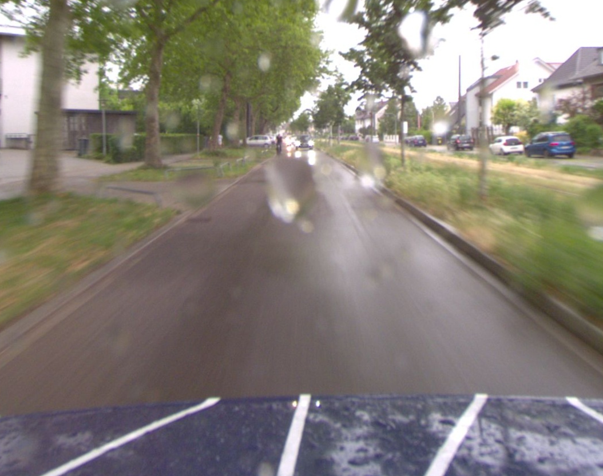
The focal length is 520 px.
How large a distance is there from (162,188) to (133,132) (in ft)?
64.4

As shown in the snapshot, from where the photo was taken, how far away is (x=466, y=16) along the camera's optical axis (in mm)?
9666

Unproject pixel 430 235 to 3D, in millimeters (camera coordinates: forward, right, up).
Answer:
(8349, 2028, 78)

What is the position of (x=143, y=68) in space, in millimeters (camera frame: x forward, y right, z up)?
(25134, -7964, 8483)

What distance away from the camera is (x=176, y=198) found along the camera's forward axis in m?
13.6

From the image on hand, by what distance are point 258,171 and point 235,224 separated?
1309 centimetres

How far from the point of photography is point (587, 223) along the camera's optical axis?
7.77m

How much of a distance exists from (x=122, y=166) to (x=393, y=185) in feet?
55.4

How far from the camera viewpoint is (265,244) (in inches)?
319

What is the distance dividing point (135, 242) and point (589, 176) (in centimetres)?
1782

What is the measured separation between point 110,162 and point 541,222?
23.8 meters

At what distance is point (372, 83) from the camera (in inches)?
878

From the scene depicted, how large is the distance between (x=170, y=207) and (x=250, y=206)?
6.04 feet

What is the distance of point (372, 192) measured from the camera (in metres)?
14.4

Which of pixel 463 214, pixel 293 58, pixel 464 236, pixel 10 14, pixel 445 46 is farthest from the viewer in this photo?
pixel 293 58

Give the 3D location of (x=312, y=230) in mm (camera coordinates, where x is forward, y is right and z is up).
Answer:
(9244, 187, 169)

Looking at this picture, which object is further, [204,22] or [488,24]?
[204,22]

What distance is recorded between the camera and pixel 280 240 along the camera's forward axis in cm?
841

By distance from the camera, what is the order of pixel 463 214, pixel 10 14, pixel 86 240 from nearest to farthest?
pixel 86 240 → pixel 463 214 → pixel 10 14

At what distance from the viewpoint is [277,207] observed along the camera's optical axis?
11.9 meters

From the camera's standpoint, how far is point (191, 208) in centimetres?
1186

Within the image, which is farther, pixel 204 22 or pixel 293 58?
pixel 293 58

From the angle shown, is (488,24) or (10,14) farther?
(10,14)
